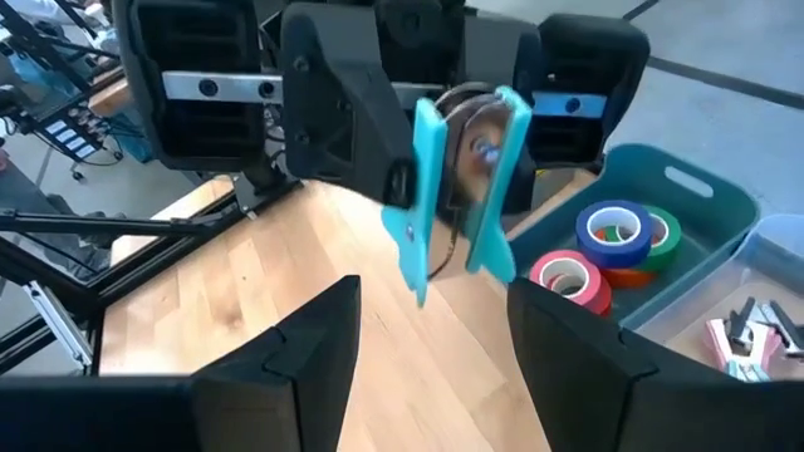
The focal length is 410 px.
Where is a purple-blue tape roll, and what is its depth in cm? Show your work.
Pixel: (621, 214)
Endpoints: (613, 200), (613, 268)
Span in the image = 268 - 200 = 68 px
Real span ≈ 6.4 cm
Depth = focal length × real span / span in the image = 410 × 6.4 / 68 = 38.6 cm
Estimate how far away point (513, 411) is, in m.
0.363
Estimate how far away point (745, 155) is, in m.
1.337
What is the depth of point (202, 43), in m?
0.144
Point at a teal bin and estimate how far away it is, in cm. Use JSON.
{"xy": [646, 177], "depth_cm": 41.8}
